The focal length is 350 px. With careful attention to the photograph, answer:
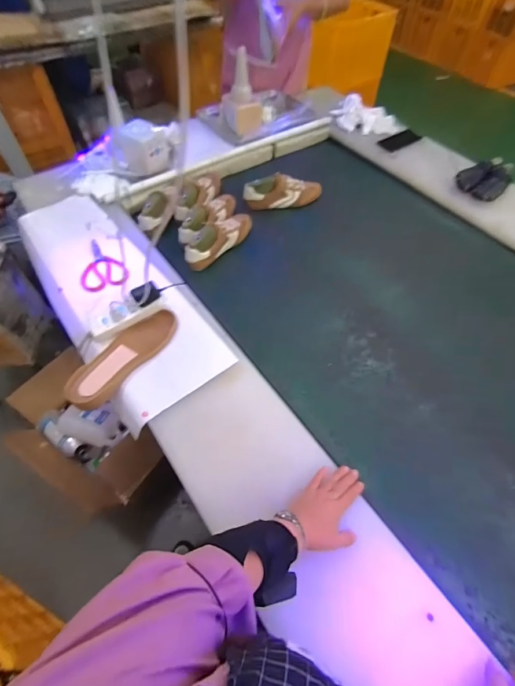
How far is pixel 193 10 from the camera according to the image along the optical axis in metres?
2.129

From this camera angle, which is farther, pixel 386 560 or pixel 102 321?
pixel 102 321

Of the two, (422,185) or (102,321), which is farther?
(422,185)

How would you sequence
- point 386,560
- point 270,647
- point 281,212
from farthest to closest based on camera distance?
point 281,212
point 386,560
point 270,647

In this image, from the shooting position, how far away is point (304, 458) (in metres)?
0.628

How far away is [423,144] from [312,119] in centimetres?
43.4

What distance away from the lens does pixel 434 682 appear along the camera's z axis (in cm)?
46.8

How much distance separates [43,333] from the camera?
53.15 inches

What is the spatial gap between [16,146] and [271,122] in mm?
1520

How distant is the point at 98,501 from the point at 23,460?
0.281 meters

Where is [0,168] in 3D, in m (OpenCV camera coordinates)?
(-1.556, -1.058, 2.095)

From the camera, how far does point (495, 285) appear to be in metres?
1.006

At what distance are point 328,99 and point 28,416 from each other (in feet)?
5.539

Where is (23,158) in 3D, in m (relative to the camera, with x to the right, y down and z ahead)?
(-1.340, -1.058, 1.977)

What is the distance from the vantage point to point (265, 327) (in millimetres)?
891

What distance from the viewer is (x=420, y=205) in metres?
1.214

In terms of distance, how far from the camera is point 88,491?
1.139 meters

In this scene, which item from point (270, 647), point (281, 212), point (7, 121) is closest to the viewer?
point (270, 647)

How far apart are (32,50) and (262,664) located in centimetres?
262.1

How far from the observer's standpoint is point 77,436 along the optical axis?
115.8cm

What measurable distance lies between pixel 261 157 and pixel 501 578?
4.383 feet

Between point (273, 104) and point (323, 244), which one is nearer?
point (323, 244)

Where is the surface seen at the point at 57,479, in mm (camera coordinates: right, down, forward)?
(-644, 441, 1113)
